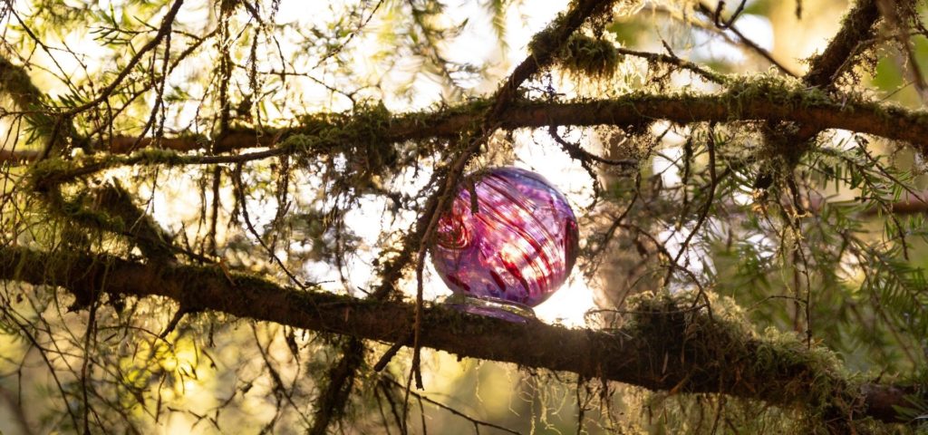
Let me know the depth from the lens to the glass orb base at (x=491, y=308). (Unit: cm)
79.9 cm

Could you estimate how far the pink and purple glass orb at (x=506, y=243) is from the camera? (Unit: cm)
77.4 cm

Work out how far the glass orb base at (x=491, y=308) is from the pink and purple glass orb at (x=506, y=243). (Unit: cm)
4.9 cm

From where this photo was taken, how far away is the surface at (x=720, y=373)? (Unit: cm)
81.7 cm

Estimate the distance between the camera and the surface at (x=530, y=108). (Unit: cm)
79.8 cm

